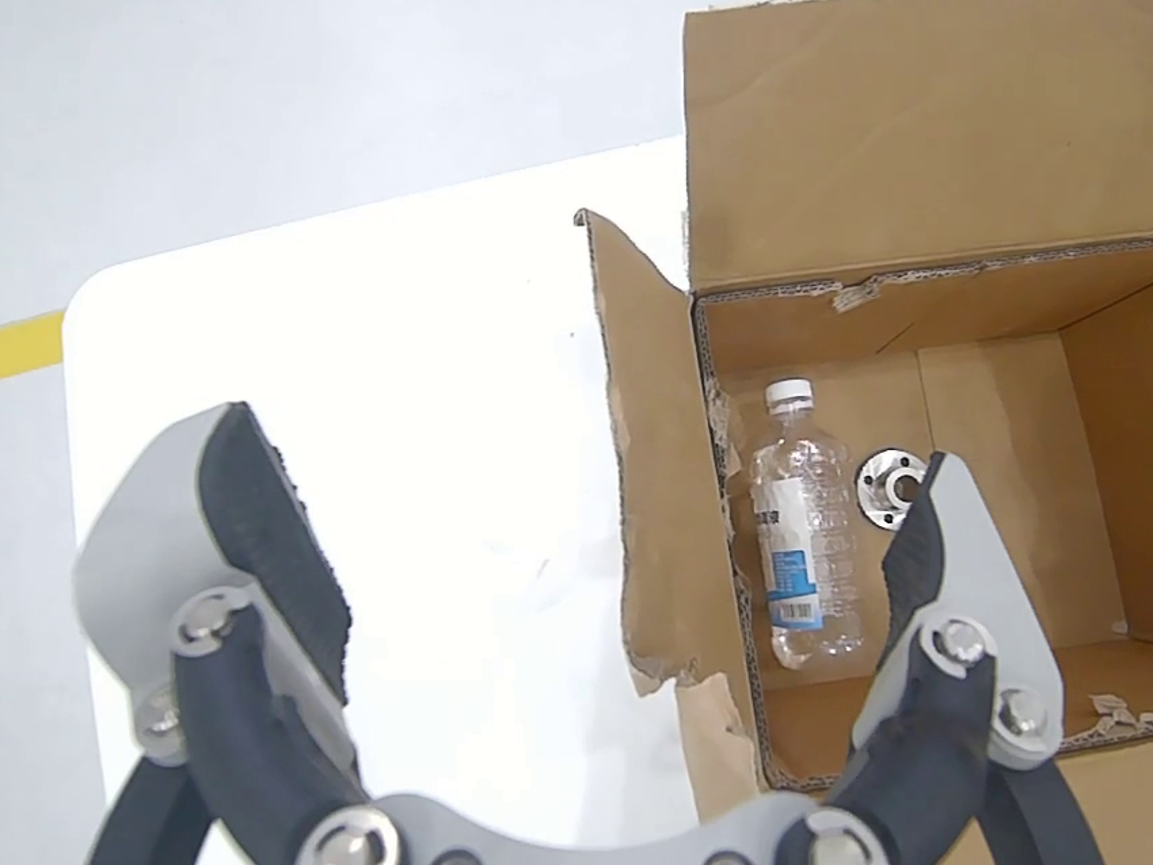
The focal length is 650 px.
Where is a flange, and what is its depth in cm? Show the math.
Location: (891, 488)
Edge pixels: (869, 521), (900, 449)
Span in the image = √((900 - 869)² + (521 - 449)²) = 78 px
Actual span ≈ 5.6 cm
Distance from the camera = focal length × actual span / span in the image = 650 × 5.6 / 78 = 46.7 cm
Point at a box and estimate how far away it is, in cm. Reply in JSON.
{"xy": [1125, 846], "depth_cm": 25.7}
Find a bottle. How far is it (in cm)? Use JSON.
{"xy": [805, 547], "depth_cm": 40.9}
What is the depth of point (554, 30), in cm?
123.6
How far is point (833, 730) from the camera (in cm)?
34.1
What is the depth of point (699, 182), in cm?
28.3
